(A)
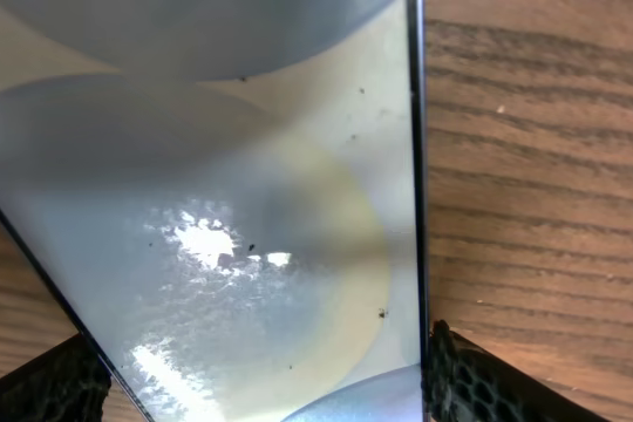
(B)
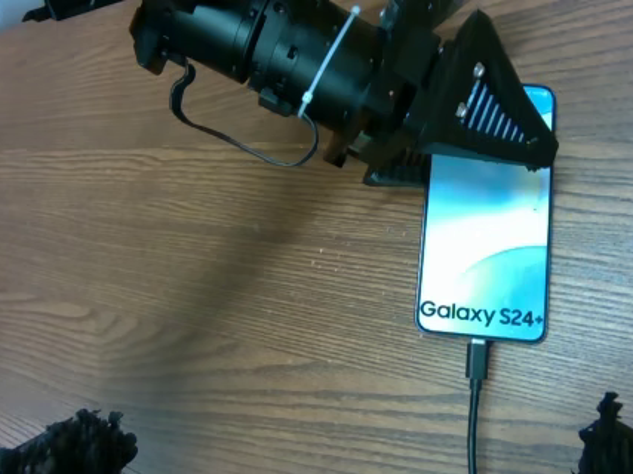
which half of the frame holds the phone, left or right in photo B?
right

